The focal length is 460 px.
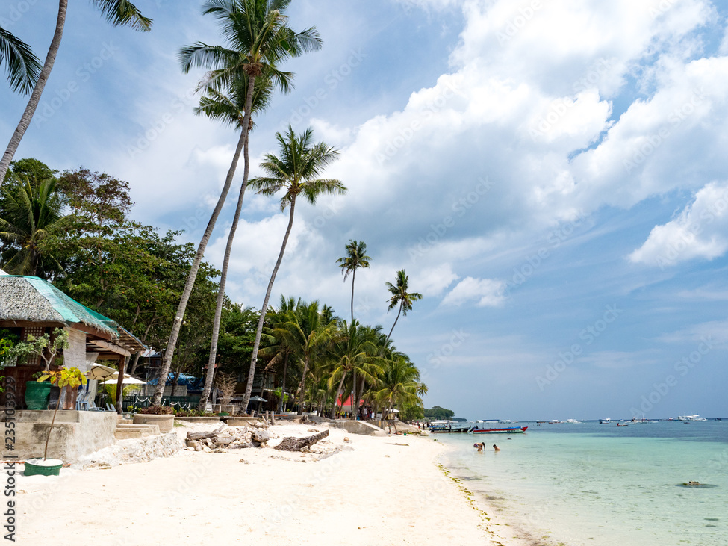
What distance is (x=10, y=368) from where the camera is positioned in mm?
9888

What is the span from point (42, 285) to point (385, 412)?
1930 inches

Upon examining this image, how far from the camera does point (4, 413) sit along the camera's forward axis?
911 cm

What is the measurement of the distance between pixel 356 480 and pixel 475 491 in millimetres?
3763

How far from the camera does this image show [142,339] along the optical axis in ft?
83.6

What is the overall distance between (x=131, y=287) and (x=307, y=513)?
18.5 metres

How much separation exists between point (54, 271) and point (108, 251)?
20.2ft

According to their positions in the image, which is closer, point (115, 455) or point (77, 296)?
point (115, 455)

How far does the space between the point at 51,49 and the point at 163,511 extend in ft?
36.1

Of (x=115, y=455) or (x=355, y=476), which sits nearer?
(x=115, y=455)

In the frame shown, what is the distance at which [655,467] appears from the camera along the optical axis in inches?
906

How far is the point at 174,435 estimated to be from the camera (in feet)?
42.2

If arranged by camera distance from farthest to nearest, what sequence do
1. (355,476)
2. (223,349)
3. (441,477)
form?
(223,349) > (441,477) > (355,476)

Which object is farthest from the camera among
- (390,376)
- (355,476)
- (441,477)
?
(390,376)

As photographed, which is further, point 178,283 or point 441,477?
point 178,283

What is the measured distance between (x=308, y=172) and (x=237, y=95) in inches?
208

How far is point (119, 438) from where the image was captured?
1155cm

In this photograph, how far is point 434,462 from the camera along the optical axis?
20.9 meters

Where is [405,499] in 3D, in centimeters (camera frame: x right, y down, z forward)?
(94, 517, 1055)

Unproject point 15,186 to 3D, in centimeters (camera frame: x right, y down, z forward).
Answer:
(-1875, -465, 2493)

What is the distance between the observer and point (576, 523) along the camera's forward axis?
394 inches

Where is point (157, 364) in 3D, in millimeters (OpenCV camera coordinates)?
(-18689, 8333, 41987)

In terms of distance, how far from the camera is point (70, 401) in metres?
10.8
